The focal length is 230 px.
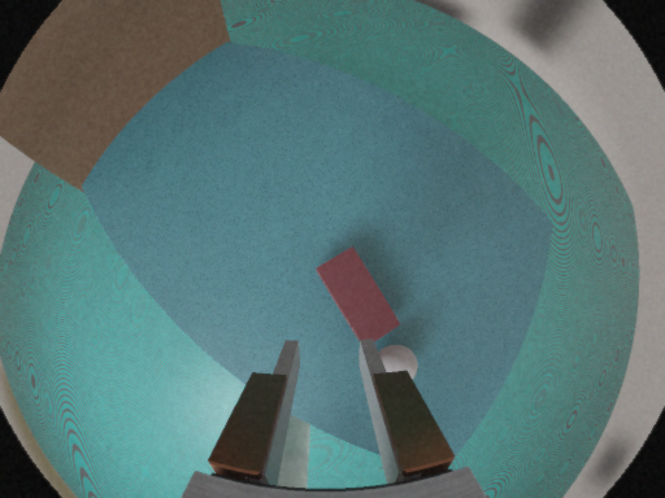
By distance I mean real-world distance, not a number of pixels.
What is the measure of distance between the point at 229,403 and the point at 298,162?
3.423ft

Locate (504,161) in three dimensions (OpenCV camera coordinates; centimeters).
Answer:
(119.4, -60.8, 118.9)

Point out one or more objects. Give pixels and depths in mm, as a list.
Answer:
- block (357,296): 269 mm
- ball (399,359): 237 mm

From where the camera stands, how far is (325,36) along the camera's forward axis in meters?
1.39

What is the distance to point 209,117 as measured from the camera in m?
0.36

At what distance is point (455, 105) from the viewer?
1267mm

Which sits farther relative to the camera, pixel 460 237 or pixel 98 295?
pixel 98 295

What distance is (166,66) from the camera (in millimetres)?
346

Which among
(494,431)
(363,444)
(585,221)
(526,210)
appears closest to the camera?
(363,444)

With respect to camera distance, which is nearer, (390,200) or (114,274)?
(390,200)

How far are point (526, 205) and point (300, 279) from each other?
48.6cm

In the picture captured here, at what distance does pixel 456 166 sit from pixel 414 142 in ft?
0.30

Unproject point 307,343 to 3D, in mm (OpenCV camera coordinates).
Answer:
(-34, 126, 287)

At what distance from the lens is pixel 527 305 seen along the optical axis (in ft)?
1.03

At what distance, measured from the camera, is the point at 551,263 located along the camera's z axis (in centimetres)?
105.1

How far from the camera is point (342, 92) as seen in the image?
388mm

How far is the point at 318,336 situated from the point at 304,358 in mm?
37

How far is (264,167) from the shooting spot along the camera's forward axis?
33.9cm
